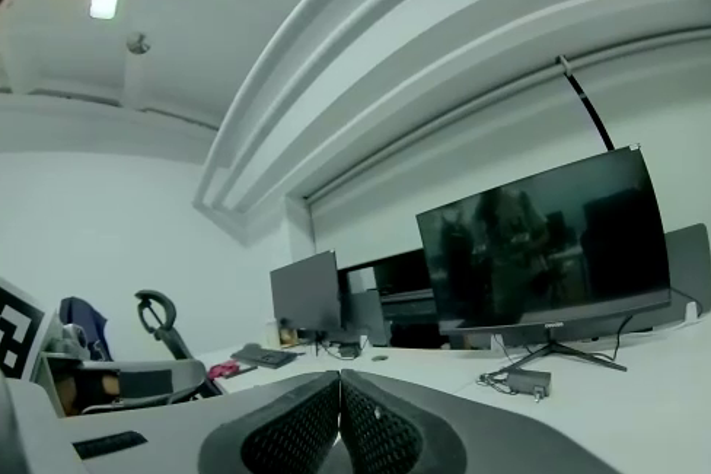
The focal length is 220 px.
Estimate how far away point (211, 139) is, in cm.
200.0
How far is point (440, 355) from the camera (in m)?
0.675
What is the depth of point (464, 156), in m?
0.858
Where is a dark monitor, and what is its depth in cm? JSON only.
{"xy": [305, 289], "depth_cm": 108.0}
